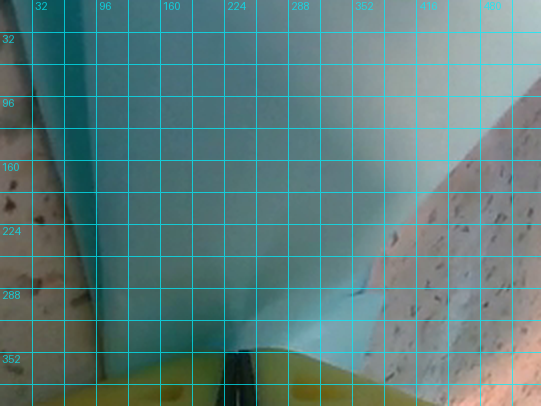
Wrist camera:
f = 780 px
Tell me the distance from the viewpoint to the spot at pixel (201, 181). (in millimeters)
About 81 millimeters.

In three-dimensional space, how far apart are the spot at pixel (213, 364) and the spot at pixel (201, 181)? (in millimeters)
About 20 millimeters, straight-line.

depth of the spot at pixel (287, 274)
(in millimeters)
Estimated at 100 millimeters.

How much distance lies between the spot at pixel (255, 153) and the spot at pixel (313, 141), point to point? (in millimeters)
They're about 10 millimeters apart.

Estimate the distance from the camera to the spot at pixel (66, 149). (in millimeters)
Depth: 67 millimeters.

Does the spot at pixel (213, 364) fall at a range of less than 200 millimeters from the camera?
yes

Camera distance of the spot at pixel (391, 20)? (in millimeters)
It's about 96 millimeters away.

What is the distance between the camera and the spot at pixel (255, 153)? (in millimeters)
Its depth is about 86 millimeters.

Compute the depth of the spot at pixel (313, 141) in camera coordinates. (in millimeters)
93 millimeters.

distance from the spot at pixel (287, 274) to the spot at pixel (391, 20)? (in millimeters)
Somewhere around 34 millimeters.

